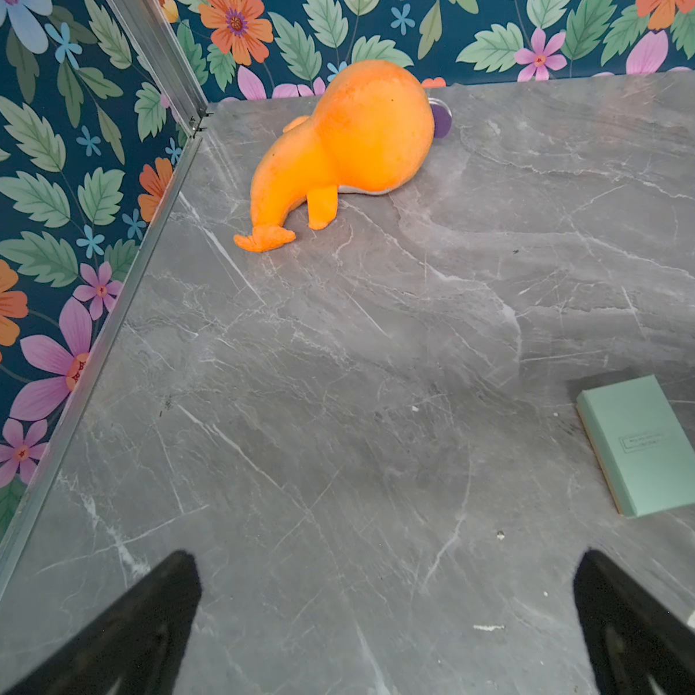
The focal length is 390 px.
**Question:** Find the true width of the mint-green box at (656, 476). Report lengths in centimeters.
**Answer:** 6cm.

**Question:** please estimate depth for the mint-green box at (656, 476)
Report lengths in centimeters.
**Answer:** 25cm.

